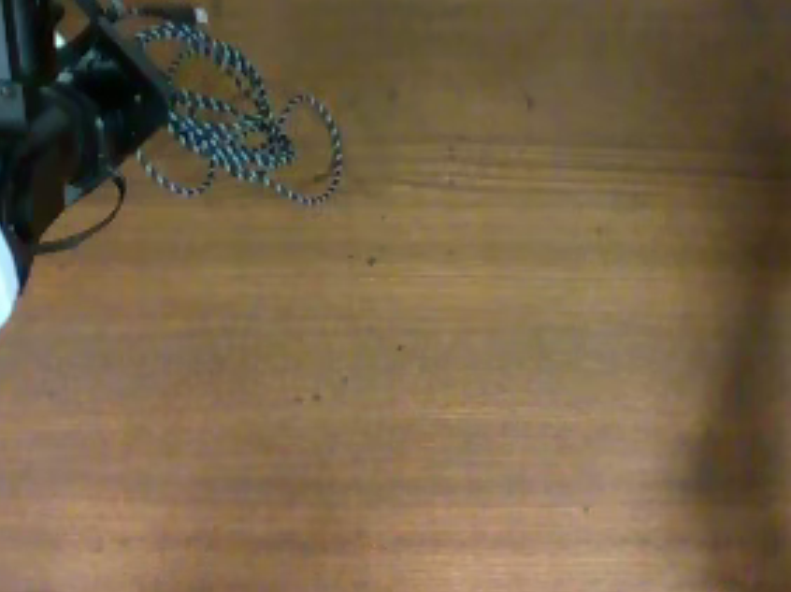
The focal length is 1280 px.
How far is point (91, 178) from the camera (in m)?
0.755
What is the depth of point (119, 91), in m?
0.736
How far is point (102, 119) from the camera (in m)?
0.714
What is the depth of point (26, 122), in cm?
62.1
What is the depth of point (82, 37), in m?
0.733
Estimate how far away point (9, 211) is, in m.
0.574
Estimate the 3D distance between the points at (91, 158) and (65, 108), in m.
0.036
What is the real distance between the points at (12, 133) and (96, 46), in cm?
12.1
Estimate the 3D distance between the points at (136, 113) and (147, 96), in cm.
1.3
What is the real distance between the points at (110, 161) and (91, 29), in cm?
7.8
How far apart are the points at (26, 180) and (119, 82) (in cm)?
16.2
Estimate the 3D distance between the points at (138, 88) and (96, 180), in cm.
6.6
